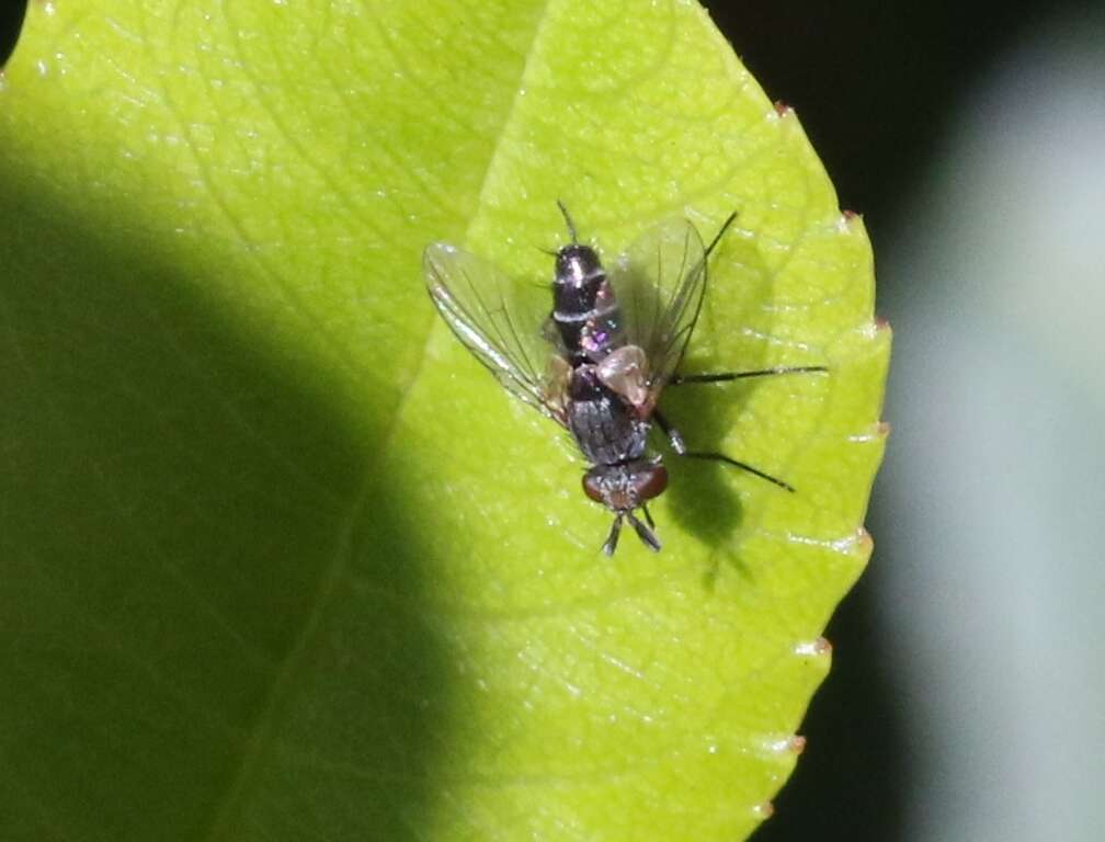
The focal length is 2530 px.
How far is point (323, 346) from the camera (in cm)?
5.8
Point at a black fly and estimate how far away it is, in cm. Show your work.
Pixel: (595, 352)
Edge pixels: (430, 246), (792, 491)
Size in the image = √((792 - 430)² + (491 - 246)²) = 437 px
True size ≈ 1.1 cm
Distance from the camera = focal length × true size / size in the image = 2530 × 1.1 / 437 = 6.4 cm
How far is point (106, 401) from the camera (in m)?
0.06
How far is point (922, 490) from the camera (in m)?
0.08
